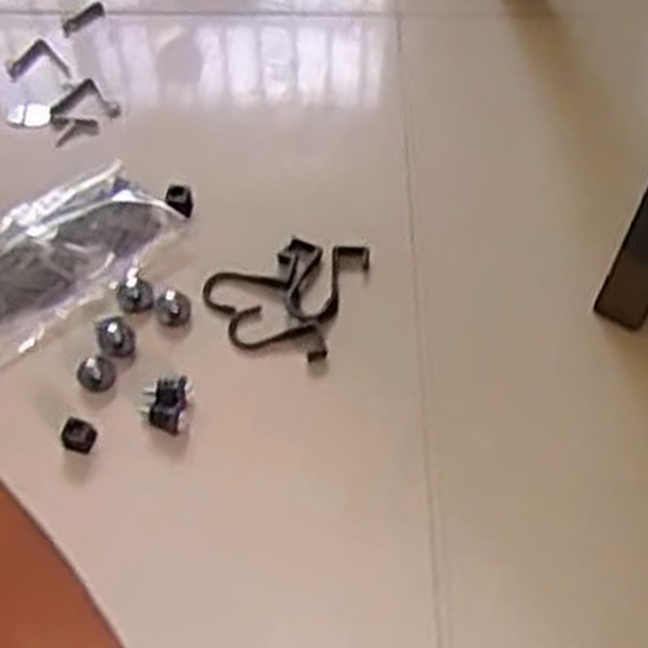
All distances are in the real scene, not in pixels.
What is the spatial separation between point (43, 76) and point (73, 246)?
0.487 feet

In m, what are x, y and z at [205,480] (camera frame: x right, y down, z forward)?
(-0.064, 0.084, 0.583)

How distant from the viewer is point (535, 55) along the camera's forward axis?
758 millimetres

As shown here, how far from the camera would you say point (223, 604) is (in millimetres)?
552

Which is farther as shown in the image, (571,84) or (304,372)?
(571,84)

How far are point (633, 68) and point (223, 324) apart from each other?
0.35m

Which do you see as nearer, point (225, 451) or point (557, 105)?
point (225, 451)

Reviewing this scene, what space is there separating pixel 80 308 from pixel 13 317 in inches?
1.52

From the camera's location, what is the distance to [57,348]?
615mm

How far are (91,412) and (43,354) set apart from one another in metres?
0.05

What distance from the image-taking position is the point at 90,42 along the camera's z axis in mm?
727

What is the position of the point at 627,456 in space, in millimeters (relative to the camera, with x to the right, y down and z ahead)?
(203, 88, 705)

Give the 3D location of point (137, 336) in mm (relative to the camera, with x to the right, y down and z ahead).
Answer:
(-106, 7, 617)

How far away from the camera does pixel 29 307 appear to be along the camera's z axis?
2.049 feet

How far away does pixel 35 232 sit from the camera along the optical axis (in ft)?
2.13

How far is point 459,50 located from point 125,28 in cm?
23.6

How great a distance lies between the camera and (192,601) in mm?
550

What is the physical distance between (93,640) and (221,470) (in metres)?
0.23

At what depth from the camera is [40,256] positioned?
2.092 feet

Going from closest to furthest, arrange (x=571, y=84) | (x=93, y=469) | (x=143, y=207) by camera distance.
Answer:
1. (x=93, y=469)
2. (x=143, y=207)
3. (x=571, y=84)

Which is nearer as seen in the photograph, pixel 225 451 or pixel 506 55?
pixel 225 451

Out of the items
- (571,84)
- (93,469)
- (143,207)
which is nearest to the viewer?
(93,469)

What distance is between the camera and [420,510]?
580mm
